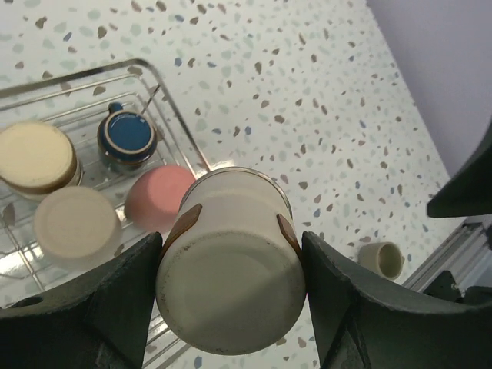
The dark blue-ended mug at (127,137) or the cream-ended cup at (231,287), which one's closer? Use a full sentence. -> Measured from the camera, the closer of the cream-ended cup at (231,287) and the dark blue-ended mug at (127,137) is the cream-ended cup.
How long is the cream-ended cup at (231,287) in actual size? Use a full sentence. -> From one end to the other, the cream-ended cup at (231,287) is roughly 0.101 metres.
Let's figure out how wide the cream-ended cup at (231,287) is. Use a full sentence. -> In reality, the cream-ended cup at (231,287) is 0.058 metres wide.
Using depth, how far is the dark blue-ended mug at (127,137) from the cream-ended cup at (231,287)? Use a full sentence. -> The real-world distance between the dark blue-ended mug at (127,137) and the cream-ended cup at (231,287) is approximately 0.253 metres.
